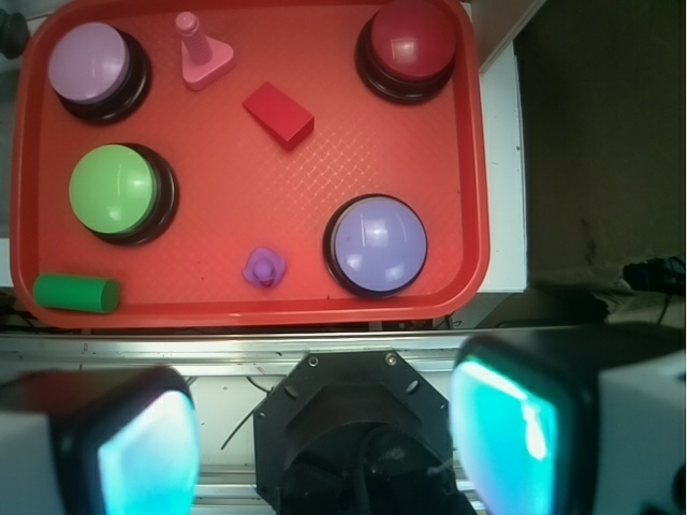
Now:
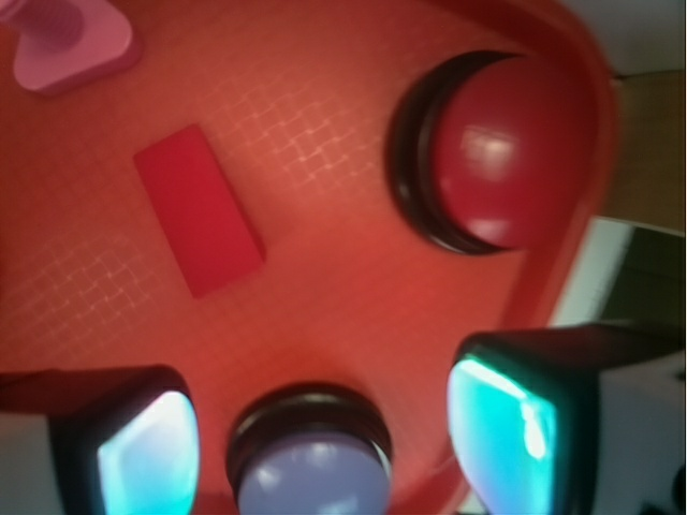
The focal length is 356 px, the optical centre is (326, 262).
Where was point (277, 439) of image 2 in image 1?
[348, 210]
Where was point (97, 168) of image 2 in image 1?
[226, 114]
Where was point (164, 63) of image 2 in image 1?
[247, 63]
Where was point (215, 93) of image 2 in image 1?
[272, 68]
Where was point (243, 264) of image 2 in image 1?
[305, 118]
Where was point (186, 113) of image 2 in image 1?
[261, 79]
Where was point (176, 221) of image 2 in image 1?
[270, 115]
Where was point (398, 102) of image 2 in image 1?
[355, 46]
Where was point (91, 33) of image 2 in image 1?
[216, 53]
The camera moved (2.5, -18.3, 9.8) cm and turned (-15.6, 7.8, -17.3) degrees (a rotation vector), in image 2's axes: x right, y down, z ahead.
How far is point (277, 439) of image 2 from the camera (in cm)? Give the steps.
Match in image 1: (348, 210)
Lens distortion: small
With the camera's turn undone = (348, 210) rotated by (15.6, -7.8, 17.3) degrees = (331, 108)
Shift in y = 108 - 439 = -331 px
Pixels from centre = 108 - 262 = -154 px
Depth = (focal length * move down - pixels from centre * move ahead) / shift = (356 * (-18.3) - (-154) * 9.8) / (-331) = (-6514.8 - (-1509.2)) / (-331) = -5005.6 / (-331) = 15.1 cm
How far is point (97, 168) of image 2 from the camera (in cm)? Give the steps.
Match in image 1: (226, 114)
Lens distortion: too large to triangulate
Depth by eye ~ 13.7 cm
